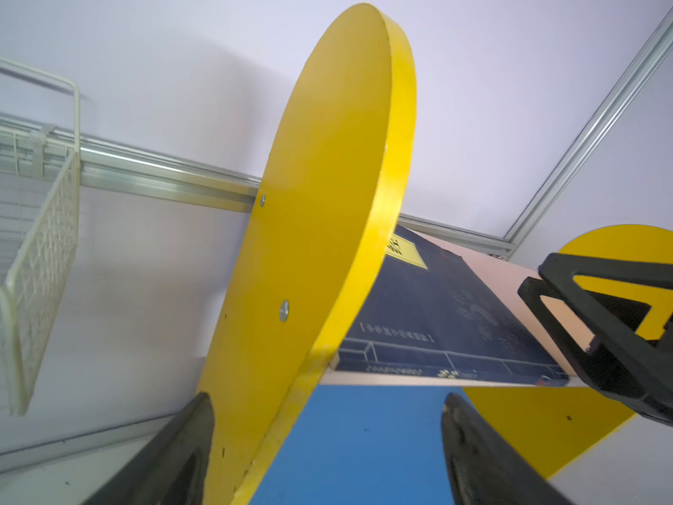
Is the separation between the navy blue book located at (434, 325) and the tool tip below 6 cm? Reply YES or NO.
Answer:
NO
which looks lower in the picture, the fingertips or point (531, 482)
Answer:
point (531, 482)
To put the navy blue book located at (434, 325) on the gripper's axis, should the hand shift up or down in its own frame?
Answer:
down
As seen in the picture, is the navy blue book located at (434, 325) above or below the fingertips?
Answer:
above
